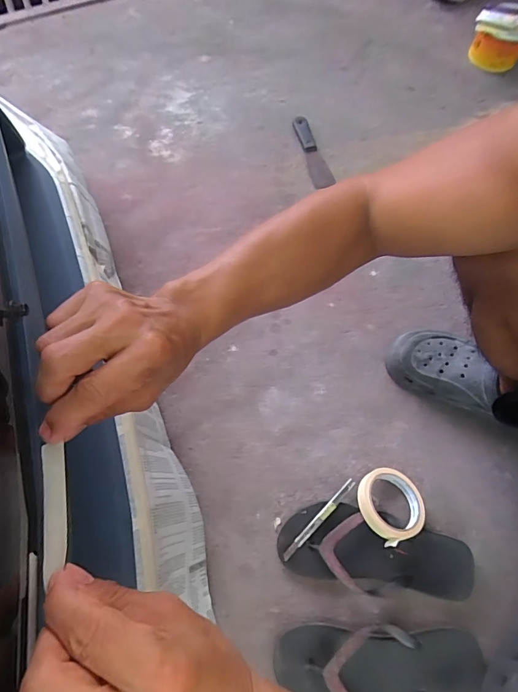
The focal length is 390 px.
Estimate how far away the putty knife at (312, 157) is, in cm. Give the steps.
Edge pixels: (295, 117), (327, 187)
Real size across the line of sight ~ 17.1 cm
Size in the image = sqrt((327 - 295)**2 + (187 - 117)**2) = 77 px
Depth = focal length * real size / size in the image = 390 * 17.1 / 77 = 86.6 cm
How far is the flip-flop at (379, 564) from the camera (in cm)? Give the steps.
Edge pixels: (280, 529), (474, 578)
Real size across the line of sight ~ 28.3 cm
Size in the image = sqrt((474 - 280)**2 + (578 - 529)**2) = 200 px
Depth = focal length * real size / size in the image = 390 * 28.3 / 200 = 55.2 cm
